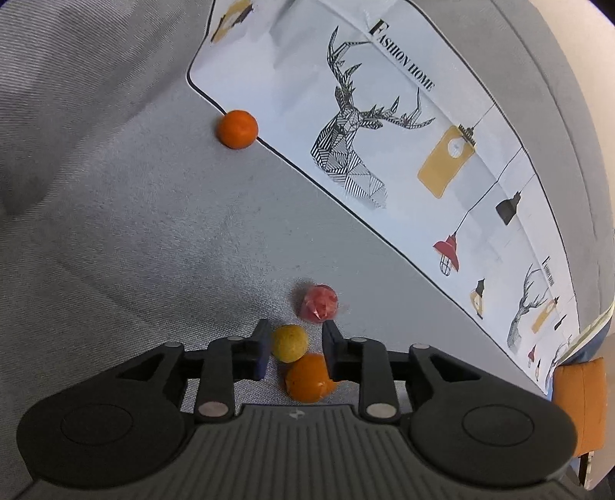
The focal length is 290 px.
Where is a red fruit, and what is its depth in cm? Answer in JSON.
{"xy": [319, 303], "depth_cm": 21.5}
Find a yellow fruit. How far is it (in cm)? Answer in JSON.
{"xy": [289, 342], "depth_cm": 18.9}
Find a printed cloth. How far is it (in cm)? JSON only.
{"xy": [384, 127], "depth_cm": 34.8}
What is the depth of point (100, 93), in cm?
12.5
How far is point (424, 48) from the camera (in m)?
0.290
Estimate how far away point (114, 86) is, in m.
0.134
